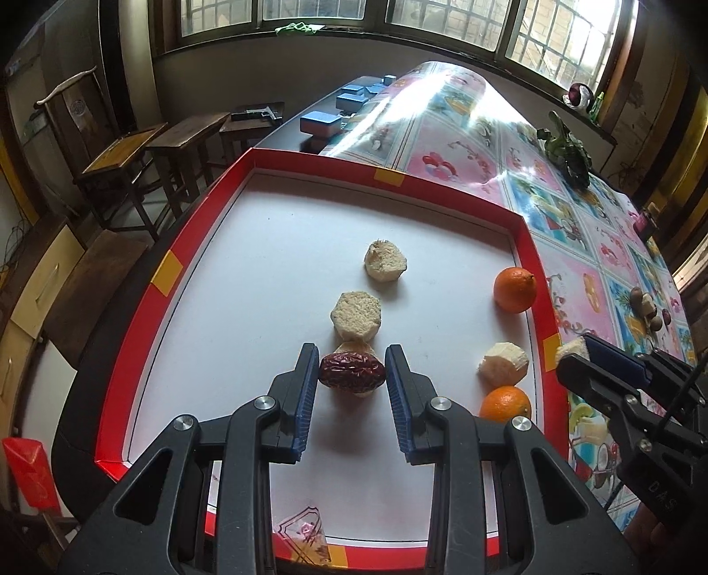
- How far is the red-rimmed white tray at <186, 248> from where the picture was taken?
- 15.8 cm
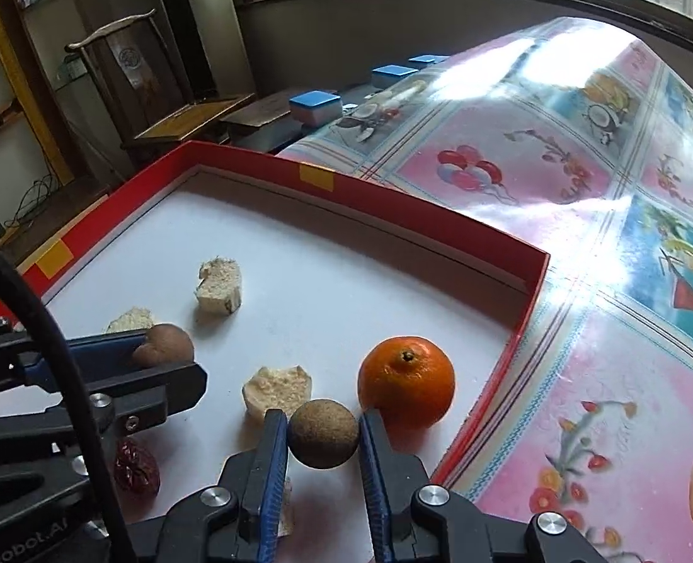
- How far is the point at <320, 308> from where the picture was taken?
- 18.0 cm
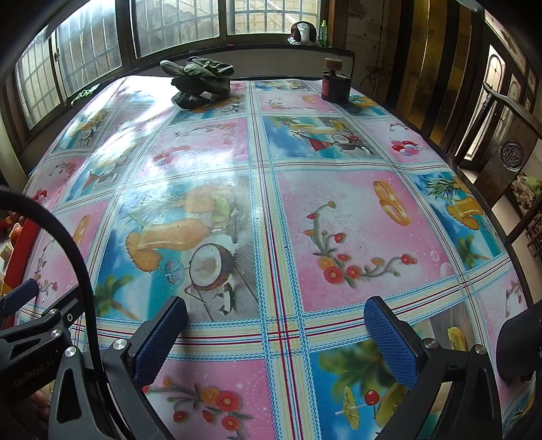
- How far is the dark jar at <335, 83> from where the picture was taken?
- 29.7 cm
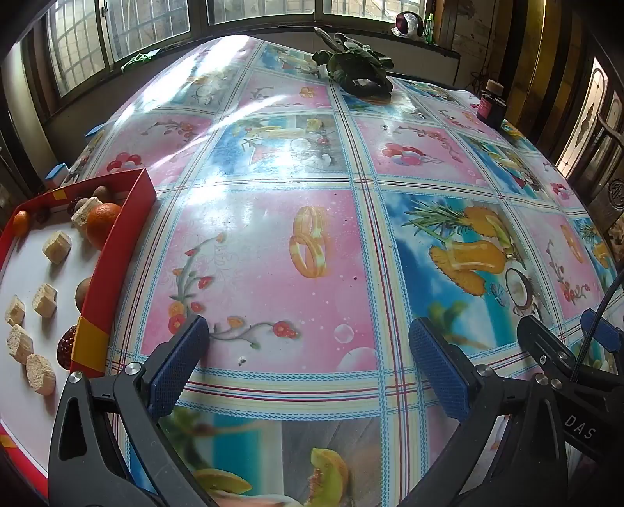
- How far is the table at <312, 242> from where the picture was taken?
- 14.5 cm
